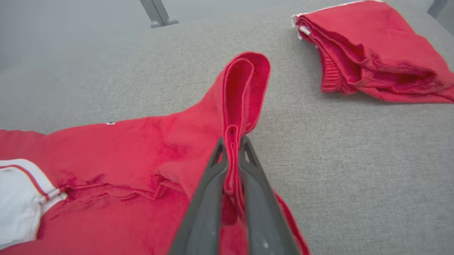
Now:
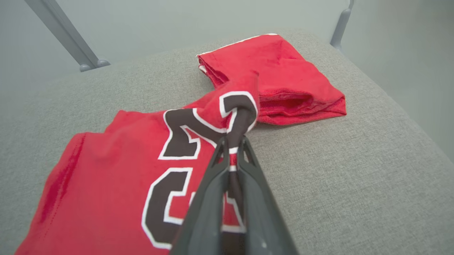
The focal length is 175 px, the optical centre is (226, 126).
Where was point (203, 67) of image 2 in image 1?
[305, 28]
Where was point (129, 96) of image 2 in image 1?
[218, 52]
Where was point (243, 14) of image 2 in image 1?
out of view
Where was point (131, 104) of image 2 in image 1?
[220, 60]
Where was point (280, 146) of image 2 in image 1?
[380, 123]
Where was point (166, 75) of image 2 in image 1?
[254, 35]
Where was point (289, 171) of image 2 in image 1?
[389, 149]
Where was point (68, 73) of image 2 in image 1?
[140, 28]
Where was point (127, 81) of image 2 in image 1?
[214, 37]
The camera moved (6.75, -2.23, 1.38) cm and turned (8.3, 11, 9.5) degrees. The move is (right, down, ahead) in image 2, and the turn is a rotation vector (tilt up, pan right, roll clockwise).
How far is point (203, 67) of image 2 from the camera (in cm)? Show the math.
Match in image 1: (305, 28)
Lens distortion: small
Without the rotation = (305, 28) rotated by (-8.3, -11, -9.5) degrees = (251, 56)
Disparity in x = 251 - 203 = 48 px
Pixels from centre = 251 - 226 = 25 px
Depth = (focal length × move right - pixels from centre × move ahead) / disparity = (175 × 6.75 - 25 × 1.38) / 48 = (1181.25 - 34.5) / 48 = 1146.75 / 48 = 23.9 cm
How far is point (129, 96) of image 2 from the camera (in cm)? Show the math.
Match in image 1: (218, 52)
Lens distortion: small
Without the rotation = (218, 52) rotated by (-8.3, -11, -9.5) degrees = (175, 83)
Disparity in x = 175 - 129 = 46 px
Pixels from centre = 175 - 226 = -51 px
Depth = (focal length × move right - pixels from centre × move ahead) / disparity = (175 × 6.75 - (-51) × 1.38) / 46 = (1181.25 - (-70.38)) / 46 = 1251.63 / 46 = 27.2 cm
